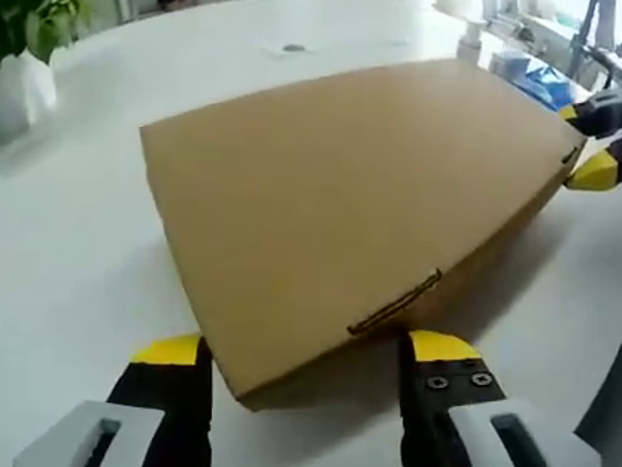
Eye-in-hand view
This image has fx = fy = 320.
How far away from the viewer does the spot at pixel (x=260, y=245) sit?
10.9 centimeters

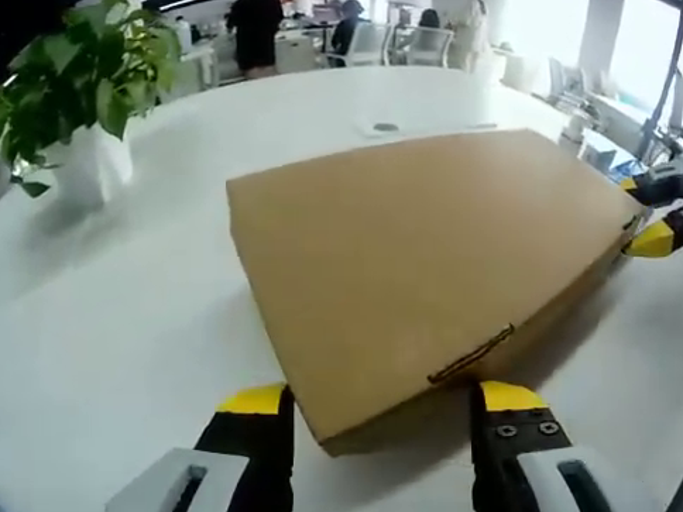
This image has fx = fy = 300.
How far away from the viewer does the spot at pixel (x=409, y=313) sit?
10.3 centimeters

